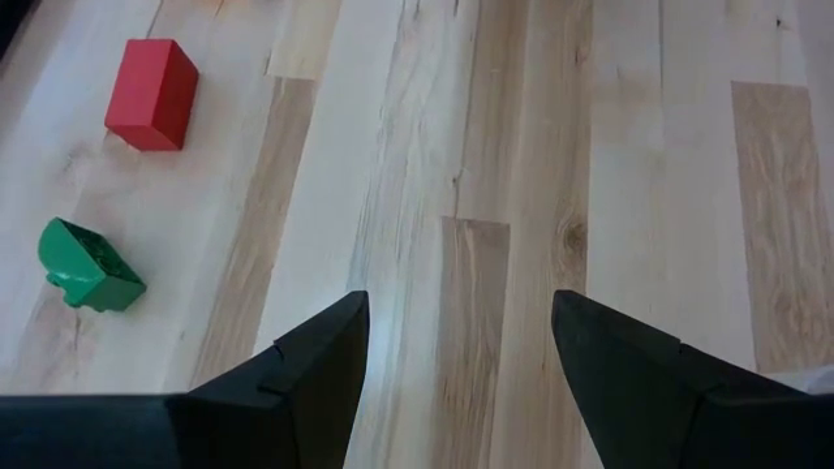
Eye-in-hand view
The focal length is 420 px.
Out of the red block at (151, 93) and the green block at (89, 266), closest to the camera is the green block.
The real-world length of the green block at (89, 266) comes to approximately 6 cm.
